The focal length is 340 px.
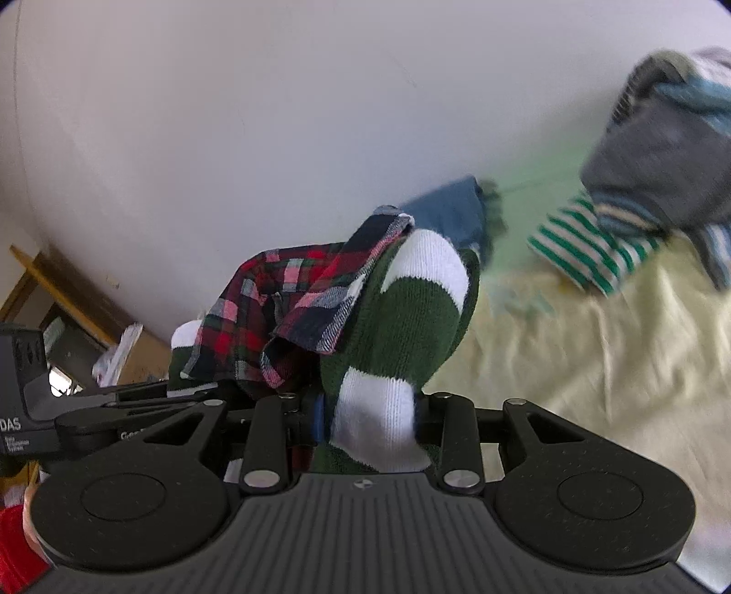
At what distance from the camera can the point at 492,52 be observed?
366 millimetres

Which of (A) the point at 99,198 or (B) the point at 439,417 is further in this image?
(A) the point at 99,198

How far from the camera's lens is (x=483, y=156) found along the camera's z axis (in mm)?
498

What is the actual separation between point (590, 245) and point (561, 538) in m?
0.348

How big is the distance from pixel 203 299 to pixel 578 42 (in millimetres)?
1315

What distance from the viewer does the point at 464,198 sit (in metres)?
0.472

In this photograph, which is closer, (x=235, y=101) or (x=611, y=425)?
(x=611, y=425)

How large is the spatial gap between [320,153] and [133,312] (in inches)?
65.21

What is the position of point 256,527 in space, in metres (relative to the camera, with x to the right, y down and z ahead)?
(-0.018, 0.038, 0.044)

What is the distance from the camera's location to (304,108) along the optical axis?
528 mm

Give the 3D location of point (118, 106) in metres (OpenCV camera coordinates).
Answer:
(-0.618, -0.481, 0.586)

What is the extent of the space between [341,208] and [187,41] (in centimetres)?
48.5

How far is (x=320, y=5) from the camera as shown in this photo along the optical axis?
372mm

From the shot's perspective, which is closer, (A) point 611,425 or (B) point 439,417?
(B) point 439,417

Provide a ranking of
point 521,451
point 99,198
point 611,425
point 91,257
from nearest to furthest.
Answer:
point 521,451
point 611,425
point 99,198
point 91,257

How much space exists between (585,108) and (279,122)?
52.5cm

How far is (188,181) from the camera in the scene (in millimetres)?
741

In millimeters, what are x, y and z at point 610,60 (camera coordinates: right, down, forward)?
(348, -335, 294)

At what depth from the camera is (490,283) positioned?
1.337ft

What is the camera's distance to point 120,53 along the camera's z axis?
46.0cm

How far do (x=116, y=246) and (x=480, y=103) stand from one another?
138.1 cm

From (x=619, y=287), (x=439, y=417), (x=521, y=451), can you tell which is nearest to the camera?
(x=521, y=451)

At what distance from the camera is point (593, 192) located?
0.947ft
